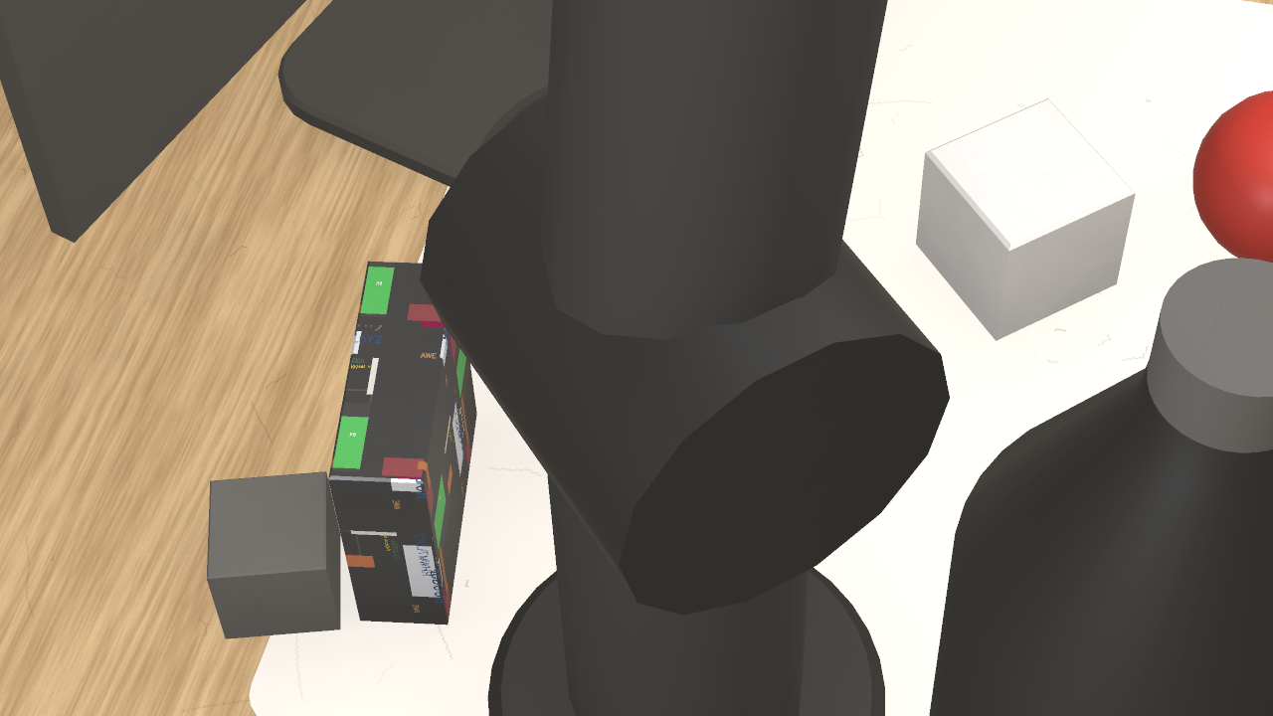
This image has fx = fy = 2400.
Question: Report the depth value at the block at column 1022, row 218. Give it in m. Number only.
Answer: 0.765

Question: Report the depth value at the box at column 403, row 451. Give it in m. Number only.
Answer: 0.680

Question: Report the depth value at point column 297, row 554. Give it in m. Number only.
Answer: 0.711

Question: Report the depth value at point column 75, row 369. Give it in m. Number only.
Answer: 0.803

Question: Report the depth value at point column 852, row 682. Give it in m. Number only.
Answer: 0.679

Question: Report the depth value at point column 523, row 474. Give it in m. Number only.
Answer: 0.769

